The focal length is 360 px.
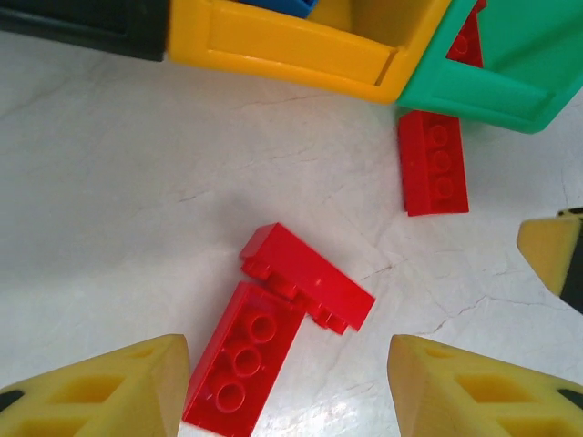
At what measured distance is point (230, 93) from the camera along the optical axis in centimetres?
19.3

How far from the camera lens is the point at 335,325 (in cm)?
17.3

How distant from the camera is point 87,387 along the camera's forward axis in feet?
0.231

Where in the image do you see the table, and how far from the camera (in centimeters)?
[137, 182], 17.1 centimeters

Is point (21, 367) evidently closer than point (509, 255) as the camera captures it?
Yes

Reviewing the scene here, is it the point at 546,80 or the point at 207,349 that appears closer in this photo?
the point at 207,349

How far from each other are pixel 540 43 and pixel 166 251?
26.9 centimetres

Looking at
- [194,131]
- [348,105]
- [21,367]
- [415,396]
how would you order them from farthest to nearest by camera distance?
[348,105] → [194,131] → [21,367] → [415,396]

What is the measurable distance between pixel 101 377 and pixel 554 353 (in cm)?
31.7

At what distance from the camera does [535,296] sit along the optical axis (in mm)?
265

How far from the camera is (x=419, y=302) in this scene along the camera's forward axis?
0.737 ft

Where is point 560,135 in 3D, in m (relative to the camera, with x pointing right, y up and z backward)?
(0.230, 0.071, -0.297)

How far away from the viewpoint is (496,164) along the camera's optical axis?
0.866 feet

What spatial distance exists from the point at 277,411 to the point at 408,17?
209mm

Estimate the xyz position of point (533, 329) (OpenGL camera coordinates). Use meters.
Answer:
(0.182, -0.081, -0.261)

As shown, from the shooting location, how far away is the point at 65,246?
157mm

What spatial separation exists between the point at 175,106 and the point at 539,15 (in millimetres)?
244

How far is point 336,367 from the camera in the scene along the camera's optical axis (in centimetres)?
19.9
